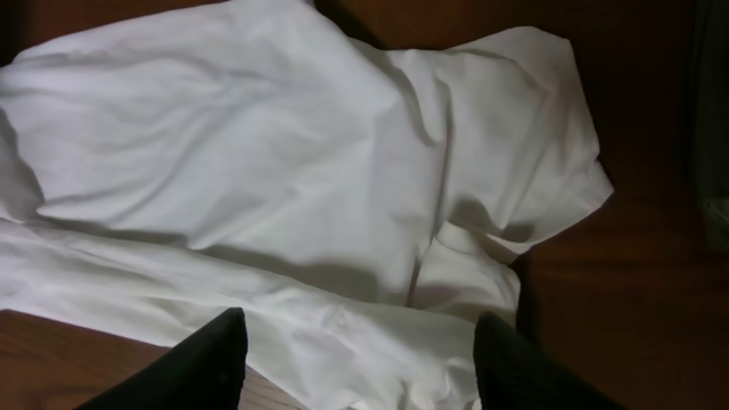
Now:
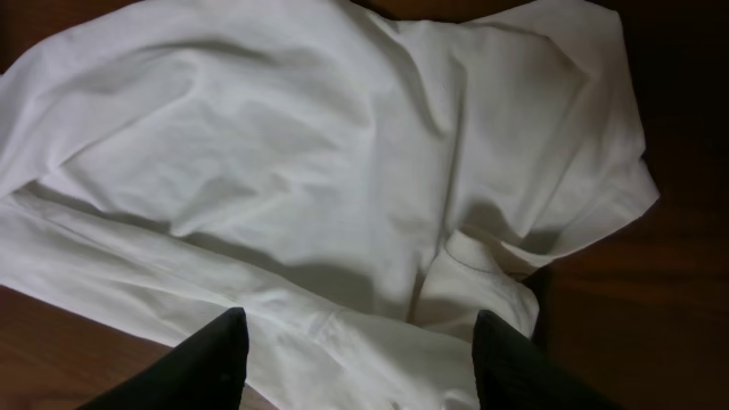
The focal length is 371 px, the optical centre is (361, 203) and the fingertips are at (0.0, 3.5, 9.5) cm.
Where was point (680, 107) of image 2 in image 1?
[625, 116]
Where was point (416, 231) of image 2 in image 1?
[414, 226]
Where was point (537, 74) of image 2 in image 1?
[508, 91]
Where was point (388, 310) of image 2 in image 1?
[391, 297]
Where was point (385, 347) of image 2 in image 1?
[392, 329]
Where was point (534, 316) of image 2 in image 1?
[517, 291]
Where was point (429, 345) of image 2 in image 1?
[431, 324]
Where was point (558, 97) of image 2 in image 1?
[526, 110]
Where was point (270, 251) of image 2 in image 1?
[281, 254]
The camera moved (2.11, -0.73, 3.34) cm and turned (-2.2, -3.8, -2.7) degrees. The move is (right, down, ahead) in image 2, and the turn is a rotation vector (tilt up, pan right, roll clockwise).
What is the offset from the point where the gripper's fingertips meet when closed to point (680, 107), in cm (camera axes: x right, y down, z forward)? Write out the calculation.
In image 1: (625, 116)
Lens distortion: small
Corrected for the turn = (625, 116) rotated by (2.2, 3.8, 2.7) degrees = (671, 110)
Disparity in x = 671 − 680 = -9 px, too small to triangulate
Depth ≈ 21.3 cm
Right of the camera ≈ 18.6 cm
Down from the camera ≈ -5.6 cm
Offset = (right, down, depth) − fingertips = (18.6, -5.6, 21.3) − (0.0, 3.5, 9.5) = (18.6, -9.1, 11.8) cm
Between the fingers? no
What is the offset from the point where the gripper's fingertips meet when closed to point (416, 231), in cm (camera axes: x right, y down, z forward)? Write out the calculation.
In image 1: (414, 226)
Lens distortion: small
Corrected for the turn = (414, 226) rotated by (2.2, 3.8, 2.7) degrees = (438, 215)
Disparity in x = 438 − 416 = 22 px
Pixels from centre = 438 − 361 = 77 px
Depth = (focal length × move right − pixels from centre × move ahead) / disparity = (371 × 2.11 − 77 × 3.34) / 22 = (782.81 − 257.18) / 22 = 525.63 / 22 = 23.9 cm
Right of the camera = (x − centre x) × depth / focal length = (416 − 361) × 23.9 / 371 = 3.5 cm
Down from the camera = (y − centre y) × depth / focal length = (231 − 203) × 23.9 / 371 = 1.8 cm
Offset = (right, down, depth) − fingertips = (3.5, 1.8, 23.9) − (0.0, 3.5, 9.5) = (3.5, -1.7, 14.4) cm
Between the fingers? no
